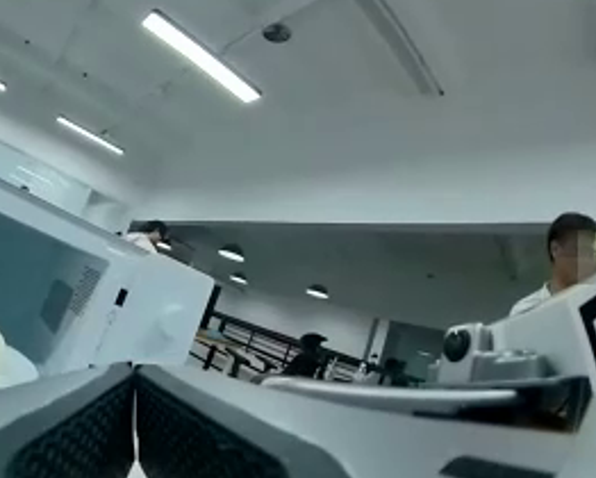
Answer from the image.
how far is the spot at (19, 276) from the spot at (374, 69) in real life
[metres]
3.56
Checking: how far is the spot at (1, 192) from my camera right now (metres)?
0.25
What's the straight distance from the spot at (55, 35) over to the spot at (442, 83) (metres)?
4.60
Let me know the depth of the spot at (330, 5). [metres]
2.68
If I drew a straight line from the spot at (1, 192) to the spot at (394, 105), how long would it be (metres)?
3.69
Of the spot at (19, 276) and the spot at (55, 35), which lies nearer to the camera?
spot at (19, 276)
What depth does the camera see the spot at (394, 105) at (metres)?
3.48
